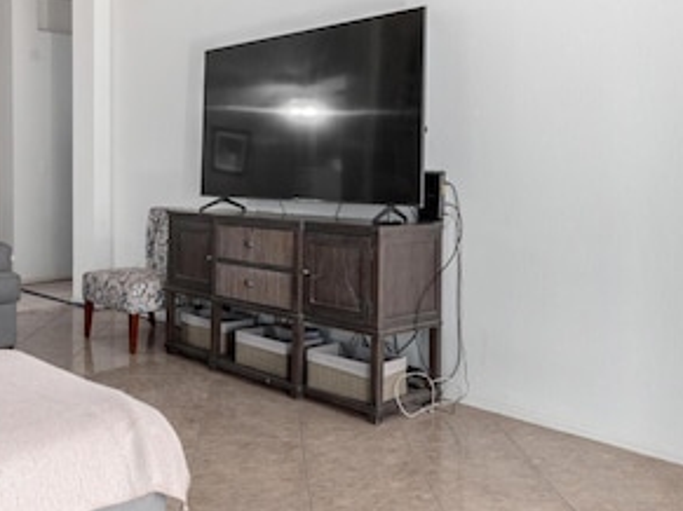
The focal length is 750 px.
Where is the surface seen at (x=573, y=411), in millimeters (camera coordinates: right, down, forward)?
(910, 619, 3341)

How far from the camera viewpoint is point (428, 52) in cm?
356

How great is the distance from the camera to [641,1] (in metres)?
2.99

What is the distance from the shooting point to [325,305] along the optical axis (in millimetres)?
3448

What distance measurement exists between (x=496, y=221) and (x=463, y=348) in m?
0.61

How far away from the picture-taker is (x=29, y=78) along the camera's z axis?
6098 mm

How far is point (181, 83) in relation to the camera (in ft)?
15.7

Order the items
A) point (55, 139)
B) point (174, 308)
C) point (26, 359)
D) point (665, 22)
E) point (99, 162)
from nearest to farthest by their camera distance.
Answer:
point (26, 359), point (665, 22), point (174, 308), point (99, 162), point (55, 139)

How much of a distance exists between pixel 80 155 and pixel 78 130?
7.8 inches

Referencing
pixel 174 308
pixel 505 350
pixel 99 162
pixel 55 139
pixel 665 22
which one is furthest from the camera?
pixel 55 139

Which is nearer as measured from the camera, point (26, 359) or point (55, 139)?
point (26, 359)

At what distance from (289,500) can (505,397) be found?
4.42 ft

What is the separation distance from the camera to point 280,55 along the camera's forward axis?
3.81m

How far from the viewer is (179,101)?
4.83m

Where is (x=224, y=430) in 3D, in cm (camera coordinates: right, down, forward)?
(-50, 71, 311)

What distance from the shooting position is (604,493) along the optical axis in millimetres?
2774

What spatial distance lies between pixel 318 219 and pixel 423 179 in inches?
20.2

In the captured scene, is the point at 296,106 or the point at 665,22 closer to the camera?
the point at 665,22

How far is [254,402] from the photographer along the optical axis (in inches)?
139

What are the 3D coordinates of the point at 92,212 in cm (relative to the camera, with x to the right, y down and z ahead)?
(-184, -32, 529)

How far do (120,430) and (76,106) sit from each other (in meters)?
4.24

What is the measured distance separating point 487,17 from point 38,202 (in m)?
4.47

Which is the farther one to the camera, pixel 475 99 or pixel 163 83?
pixel 163 83
